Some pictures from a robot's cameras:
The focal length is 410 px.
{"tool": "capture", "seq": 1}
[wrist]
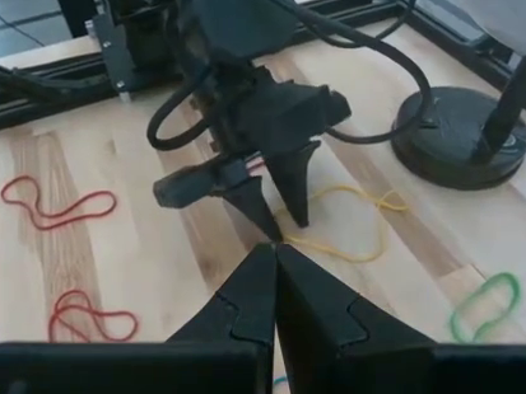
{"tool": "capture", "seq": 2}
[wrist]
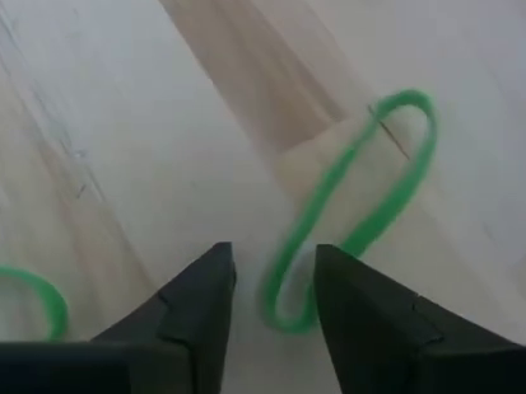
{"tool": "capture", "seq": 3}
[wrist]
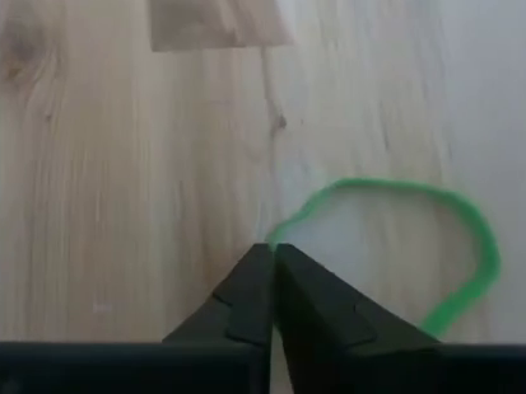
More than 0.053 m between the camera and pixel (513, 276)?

yes

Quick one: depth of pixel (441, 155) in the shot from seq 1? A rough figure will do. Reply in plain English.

From where the picture was taken, pixel (441, 155) in the shot from seq 1 is about 0.40 m away.

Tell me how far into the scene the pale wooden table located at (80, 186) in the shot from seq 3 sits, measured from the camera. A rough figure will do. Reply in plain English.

The range from the camera to the pale wooden table located at (80, 186) in the shot from seq 3 is 0.11 m.

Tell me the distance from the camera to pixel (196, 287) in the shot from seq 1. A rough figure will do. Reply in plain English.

Measured from the camera, pixel (196, 287) in the shot from seq 1 is 0.35 m away.

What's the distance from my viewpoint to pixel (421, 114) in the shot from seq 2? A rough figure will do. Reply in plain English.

Pixel (421, 114) in the shot from seq 2 is at a depth of 0.11 m.

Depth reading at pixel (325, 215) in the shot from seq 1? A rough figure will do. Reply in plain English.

The camera depth at pixel (325, 215) in the shot from seq 1 is 0.40 m.

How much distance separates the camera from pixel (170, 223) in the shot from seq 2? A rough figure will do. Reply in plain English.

From where the picture was taken, pixel (170, 223) in the shot from seq 2 is about 0.09 m away.

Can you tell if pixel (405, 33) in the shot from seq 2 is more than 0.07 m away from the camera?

yes

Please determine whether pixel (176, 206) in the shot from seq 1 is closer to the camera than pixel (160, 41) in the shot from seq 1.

yes

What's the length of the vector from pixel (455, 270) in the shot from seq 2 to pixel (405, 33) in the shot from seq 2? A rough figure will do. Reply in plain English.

distance from pixel (455, 270) in the shot from seq 2 to pixel (405, 33) in the shot from seq 2 is roughly 0.07 m

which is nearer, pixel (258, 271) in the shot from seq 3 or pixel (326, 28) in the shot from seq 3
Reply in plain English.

Comparing pixel (258, 271) in the shot from seq 3 and pixel (326, 28) in the shot from seq 3, the smaller distance from the camera belongs to pixel (258, 271) in the shot from seq 3.

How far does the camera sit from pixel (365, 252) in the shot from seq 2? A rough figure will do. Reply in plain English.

From where the picture was taken, pixel (365, 252) in the shot from seq 2 is about 0.10 m away.

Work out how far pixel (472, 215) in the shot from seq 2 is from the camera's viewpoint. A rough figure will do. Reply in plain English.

The distance between the camera and pixel (472, 215) in the shot from seq 2 comes out to 0.11 m.

